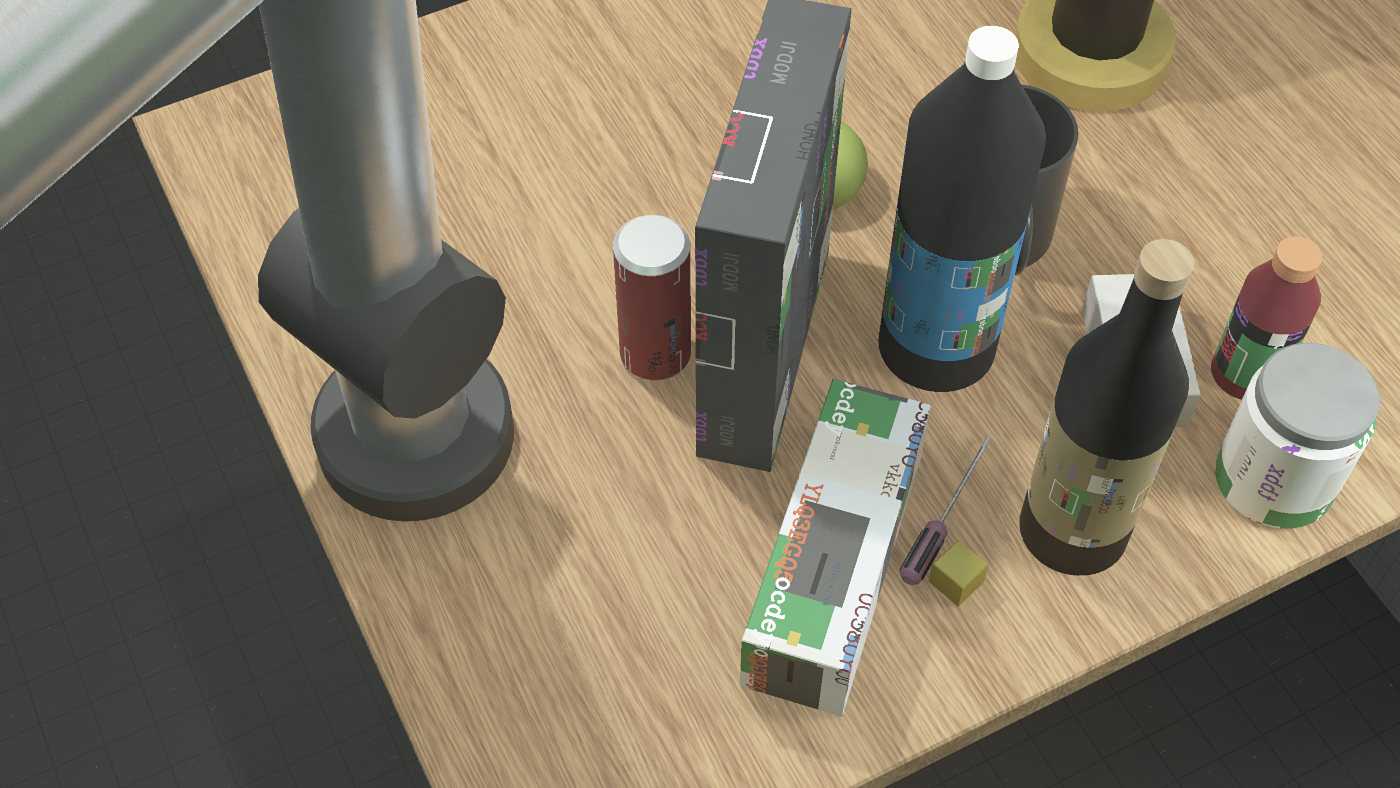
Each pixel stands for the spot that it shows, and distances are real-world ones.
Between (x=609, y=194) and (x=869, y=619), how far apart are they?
43.1 cm

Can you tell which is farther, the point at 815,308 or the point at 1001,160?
the point at 815,308

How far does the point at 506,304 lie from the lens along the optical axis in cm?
135.7

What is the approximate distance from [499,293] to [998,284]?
0.340 m

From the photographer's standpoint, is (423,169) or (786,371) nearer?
(423,169)

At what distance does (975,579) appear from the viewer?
120.0 cm

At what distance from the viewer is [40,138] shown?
837mm

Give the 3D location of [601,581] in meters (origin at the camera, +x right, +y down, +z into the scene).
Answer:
(-0.068, 0.128, 1.224)

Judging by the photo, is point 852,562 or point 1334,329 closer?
point 852,562

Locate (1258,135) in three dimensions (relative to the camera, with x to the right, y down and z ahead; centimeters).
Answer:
(45.4, -21.0, 145.2)

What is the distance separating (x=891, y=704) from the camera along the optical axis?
117.3 centimetres

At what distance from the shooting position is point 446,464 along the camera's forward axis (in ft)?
4.054

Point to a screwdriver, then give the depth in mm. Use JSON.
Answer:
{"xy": [932, 537], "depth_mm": 1224}

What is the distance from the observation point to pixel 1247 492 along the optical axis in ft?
4.024

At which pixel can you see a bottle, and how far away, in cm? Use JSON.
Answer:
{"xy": [1268, 313], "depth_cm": 122.7}

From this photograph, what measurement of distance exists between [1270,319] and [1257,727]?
87.5 cm

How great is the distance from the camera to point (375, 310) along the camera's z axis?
108.9 cm

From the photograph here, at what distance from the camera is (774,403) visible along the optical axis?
1199 millimetres

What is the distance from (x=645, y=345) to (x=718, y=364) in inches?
4.43
